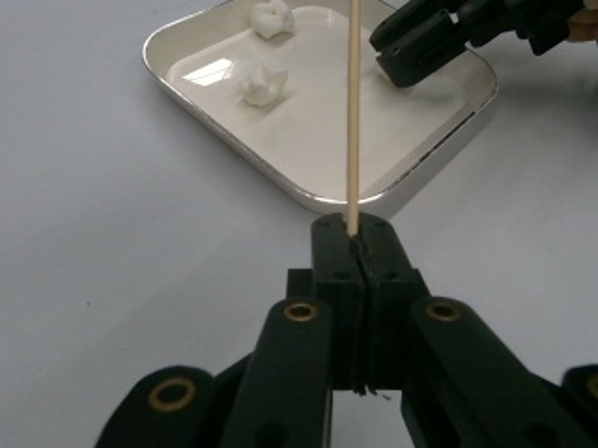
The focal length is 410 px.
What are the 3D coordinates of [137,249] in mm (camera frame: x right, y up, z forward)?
(-64, -10, 162)

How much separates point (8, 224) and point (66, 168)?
0.109 ft

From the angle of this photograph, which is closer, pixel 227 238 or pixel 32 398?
pixel 32 398

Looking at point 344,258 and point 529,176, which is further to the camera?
point 529,176

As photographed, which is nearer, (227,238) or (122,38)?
(227,238)

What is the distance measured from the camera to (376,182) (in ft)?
0.63

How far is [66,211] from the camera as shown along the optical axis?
16.8 centimetres

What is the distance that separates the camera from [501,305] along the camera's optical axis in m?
0.16

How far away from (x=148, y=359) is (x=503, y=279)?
0.14 metres

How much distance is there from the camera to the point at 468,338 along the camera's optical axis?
0.199 feet

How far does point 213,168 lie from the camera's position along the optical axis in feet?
0.62

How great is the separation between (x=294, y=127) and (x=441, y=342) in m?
0.16

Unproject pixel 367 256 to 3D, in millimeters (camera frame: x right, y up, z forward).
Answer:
(15, -7, 87)

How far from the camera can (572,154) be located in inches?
8.61

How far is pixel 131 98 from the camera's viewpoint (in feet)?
0.69

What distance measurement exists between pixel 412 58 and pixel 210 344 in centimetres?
16.7

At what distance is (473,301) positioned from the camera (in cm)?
16.3
